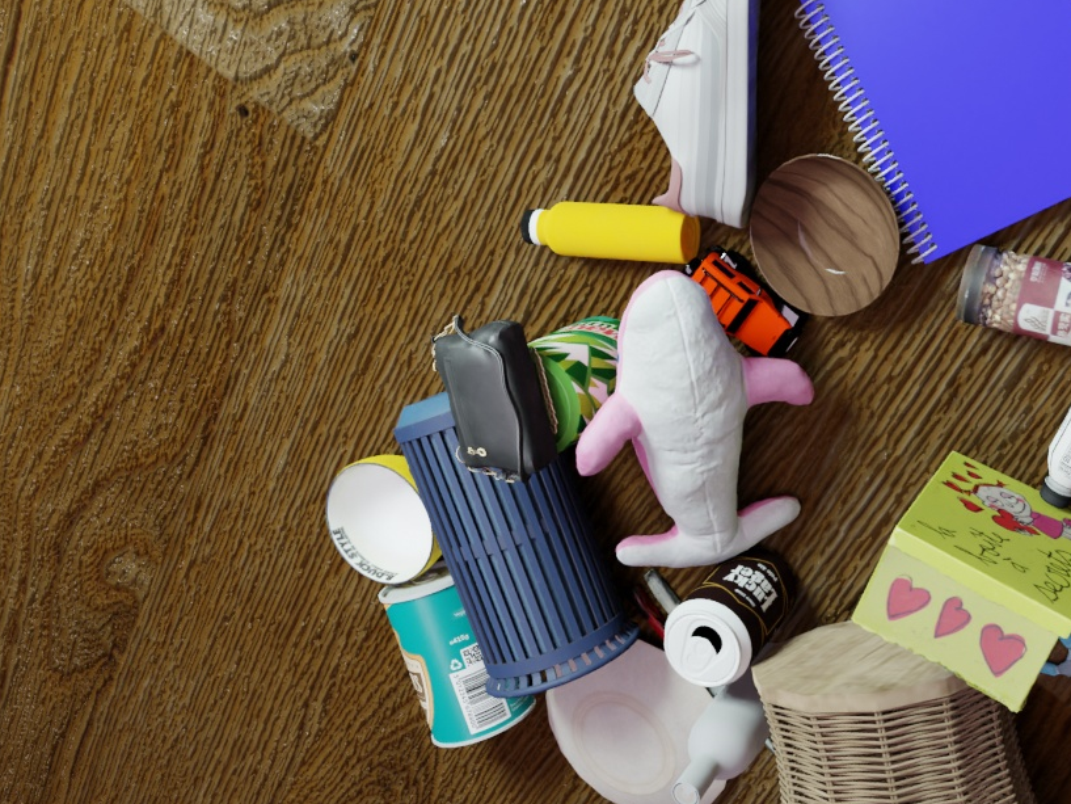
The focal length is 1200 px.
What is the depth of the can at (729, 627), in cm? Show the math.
Edges: (673, 669), (789, 566)
True span ~ 12.3 cm
Span in pixels = sqrt((789 - 673)**2 + (669 - 566)**2) = 155 px
Depth = focal length * true span / span in pixels = 1200 * 12.3 / 155 = 95.2 cm
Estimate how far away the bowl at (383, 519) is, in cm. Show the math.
Edges: (355, 461), (403, 583)
True span ~ 12.0 cm
Span in pixels = sqrt((403 - 355)**2 + (583 - 461)**2) = 131 px
Depth = focal length * true span / span in pixels = 1200 * 12.0 / 131 = 109.9 cm
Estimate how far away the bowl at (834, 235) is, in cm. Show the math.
Edges: (824, 154), (824, 316)
True span ~ 11.9 cm
Span in pixels = 316 - 154 = 162 px
Depth = focal length * true span / span in pixels = 1200 * 11.9 / 162 = 88.1 cm
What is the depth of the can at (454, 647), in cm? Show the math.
Edges: (429, 571), (492, 737)
True span ~ 16.2 cm
Span in pixels = sqrt((492 - 429)**2 + (737 - 571)**2) = 178 px
Depth = focal length * true span / span in pixels = 1200 * 16.2 / 178 = 109.2 cm
